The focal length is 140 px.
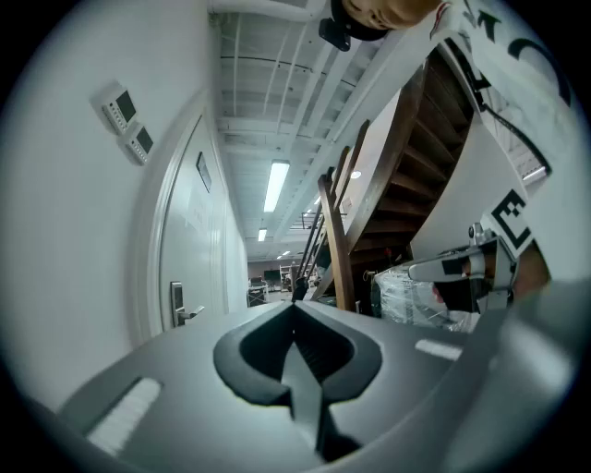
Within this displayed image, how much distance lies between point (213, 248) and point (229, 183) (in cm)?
105.9

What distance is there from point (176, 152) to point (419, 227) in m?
2.524

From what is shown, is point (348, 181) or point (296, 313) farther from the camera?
point (348, 181)

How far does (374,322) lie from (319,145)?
1818mm

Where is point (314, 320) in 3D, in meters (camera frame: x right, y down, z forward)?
(0.013, 0.054, 0.080)

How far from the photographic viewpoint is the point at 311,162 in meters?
1.736

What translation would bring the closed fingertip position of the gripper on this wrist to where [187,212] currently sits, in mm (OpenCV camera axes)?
(-494, -161, 430)

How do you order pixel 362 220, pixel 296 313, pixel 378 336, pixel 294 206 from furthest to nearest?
pixel 294 206
pixel 362 220
pixel 296 313
pixel 378 336

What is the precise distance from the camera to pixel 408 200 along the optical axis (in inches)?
51.99

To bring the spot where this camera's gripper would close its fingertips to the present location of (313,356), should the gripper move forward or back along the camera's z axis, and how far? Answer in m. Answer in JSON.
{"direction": "back", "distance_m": 0.032}

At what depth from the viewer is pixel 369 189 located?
1.143 m

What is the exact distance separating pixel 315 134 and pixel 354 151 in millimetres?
493

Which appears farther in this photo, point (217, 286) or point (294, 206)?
point (294, 206)

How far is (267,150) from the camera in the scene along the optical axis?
118.5cm

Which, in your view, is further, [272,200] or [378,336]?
[272,200]

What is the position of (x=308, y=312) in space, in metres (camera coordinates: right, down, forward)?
(0.010, 0.052, 0.086)

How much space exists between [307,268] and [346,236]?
116.8 centimetres

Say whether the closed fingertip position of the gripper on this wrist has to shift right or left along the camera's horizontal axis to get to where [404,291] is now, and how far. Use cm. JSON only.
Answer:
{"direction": "right", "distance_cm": 76.7}

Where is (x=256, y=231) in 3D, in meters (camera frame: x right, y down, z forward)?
(-0.967, -0.108, 3.441)

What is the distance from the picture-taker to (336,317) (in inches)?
3.06

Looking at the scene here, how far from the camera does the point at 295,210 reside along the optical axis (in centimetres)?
264.0

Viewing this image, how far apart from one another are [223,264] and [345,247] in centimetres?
124.3

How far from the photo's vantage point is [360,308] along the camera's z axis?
1.612 m

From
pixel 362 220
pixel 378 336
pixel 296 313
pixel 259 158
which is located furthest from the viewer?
pixel 259 158

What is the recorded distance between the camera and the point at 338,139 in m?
1.172

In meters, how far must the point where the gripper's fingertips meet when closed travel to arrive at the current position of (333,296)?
1.993

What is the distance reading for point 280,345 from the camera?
0.084m
